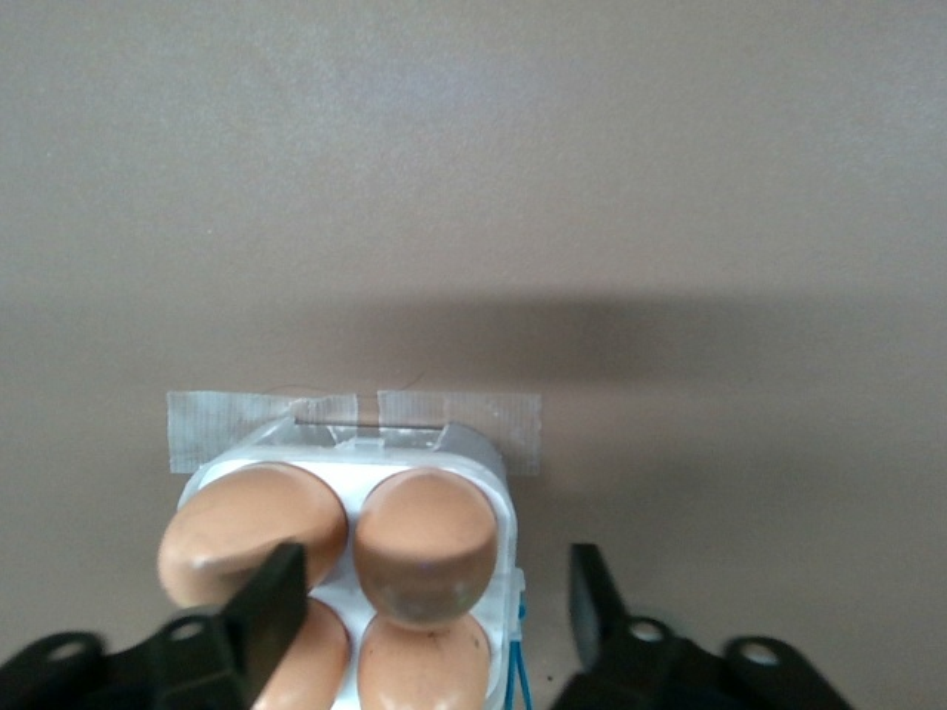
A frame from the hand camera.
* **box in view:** Yes
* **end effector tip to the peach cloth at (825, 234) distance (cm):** No peach cloth in view
